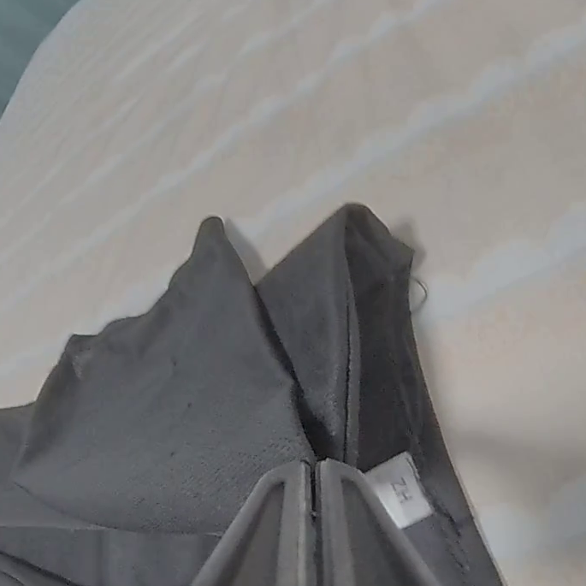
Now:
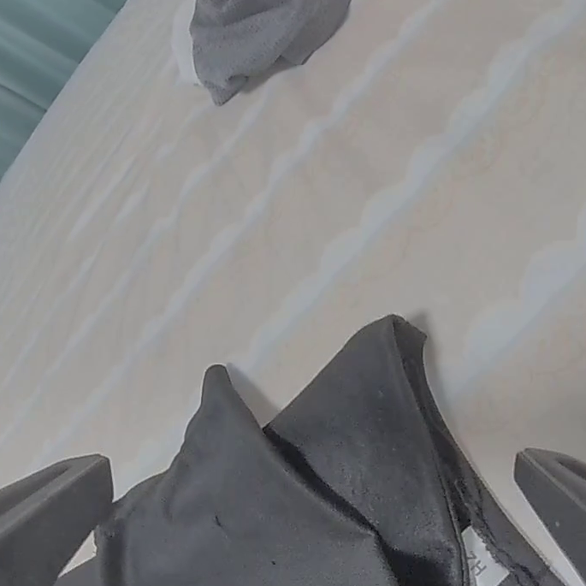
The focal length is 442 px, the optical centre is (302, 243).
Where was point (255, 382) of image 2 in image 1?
[255, 246]
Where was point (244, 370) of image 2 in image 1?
[247, 234]
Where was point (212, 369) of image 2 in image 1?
[209, 220]
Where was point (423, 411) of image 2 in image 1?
[408, 320]
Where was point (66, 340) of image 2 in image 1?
[87, 174]
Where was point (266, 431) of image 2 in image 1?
[254, 289]
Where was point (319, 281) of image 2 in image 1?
[347, 167]
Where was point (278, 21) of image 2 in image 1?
out of view
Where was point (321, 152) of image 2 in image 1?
[388, 45]
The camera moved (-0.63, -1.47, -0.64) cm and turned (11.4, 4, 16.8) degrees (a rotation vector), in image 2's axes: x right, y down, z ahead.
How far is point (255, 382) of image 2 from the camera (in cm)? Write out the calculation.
Match in image 1: (255, 246)
Lens distortion: small
Corrected for the turn = (255, 246) rotated by (-11.4, -4, -16.8) degrees = (238, 353)
Parallax in y = 353 − 382 = -29 px
Pixels from centre = 353 − 243 = 110 px
Depth = (focal length × move down − pixels from centre × move ahead) / parallax = (442 × (-1.47) − 110 × (-0.64)) / (-29) = (-649.74 − (-70.4)) / (-29) = -579.34 / (-29) = 20.0 cm
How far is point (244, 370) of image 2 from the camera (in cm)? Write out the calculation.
Match in image 1: (247, 234)
Lens distortion: small
Corrected for the turn = (247, 234) rotated by (-11.4, -4, -16.8) degrees = (227, 344)
Parallax in y = 344 − 370 = -26 px
Pixels from centre = 344 − 243 = 101 px
Depth = (focal length × move down − pixels from centre × move ahead) / parallax = (442 × (-1.47) − 101 × (-0.64)) / (-26) = (-649.74 − (-64.64)) / (-26) = -585.1 / (-26) = 22.5 cm
